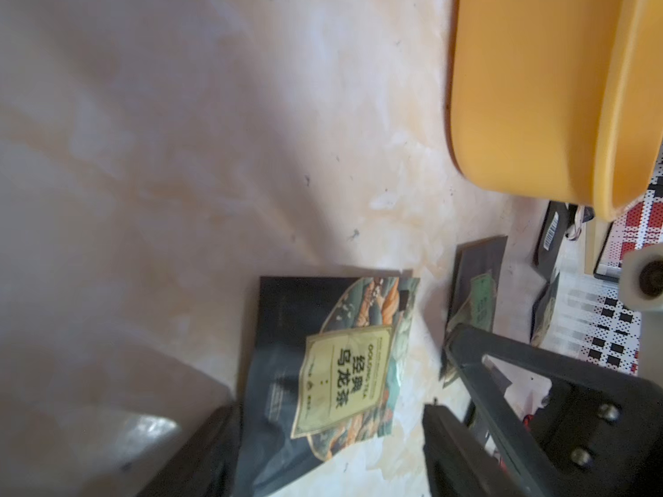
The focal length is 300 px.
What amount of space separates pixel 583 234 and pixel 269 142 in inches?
20.57

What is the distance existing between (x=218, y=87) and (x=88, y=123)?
1.18 inches

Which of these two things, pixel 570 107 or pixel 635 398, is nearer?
pixel 570 107

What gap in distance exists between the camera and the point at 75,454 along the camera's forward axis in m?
0.071

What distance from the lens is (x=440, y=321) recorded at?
0.186 metres

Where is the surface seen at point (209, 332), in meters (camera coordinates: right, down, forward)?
(-0.036, 0.023, 0.088)

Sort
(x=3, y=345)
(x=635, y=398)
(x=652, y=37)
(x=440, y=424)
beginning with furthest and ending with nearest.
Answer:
(x=652, y=37)
(x=635, y=398)
(x=440, y=424)
(x=3, y=345)

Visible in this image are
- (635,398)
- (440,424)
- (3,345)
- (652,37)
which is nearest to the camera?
(3,345)

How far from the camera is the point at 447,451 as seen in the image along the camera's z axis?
77 mm

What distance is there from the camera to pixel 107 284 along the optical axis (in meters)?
0.069

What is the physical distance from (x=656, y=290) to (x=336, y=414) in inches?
7.10

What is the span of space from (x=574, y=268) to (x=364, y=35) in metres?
0.497

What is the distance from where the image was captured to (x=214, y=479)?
0.079 meters

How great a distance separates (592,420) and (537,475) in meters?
0.035

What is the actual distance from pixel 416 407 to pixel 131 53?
8.03 inches

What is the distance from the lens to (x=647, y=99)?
0.246 m

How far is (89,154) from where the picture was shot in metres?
0.063

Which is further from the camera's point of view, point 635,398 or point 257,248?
point 635,398

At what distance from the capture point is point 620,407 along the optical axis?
127mm

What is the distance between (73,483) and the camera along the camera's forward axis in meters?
0.072

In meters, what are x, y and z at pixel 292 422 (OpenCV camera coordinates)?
(-0.015, 0.060, 0.110)

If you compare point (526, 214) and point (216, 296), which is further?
point (526, 214)

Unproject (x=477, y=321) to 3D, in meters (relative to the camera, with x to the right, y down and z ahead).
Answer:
(0.103, 0.048, 0.212)
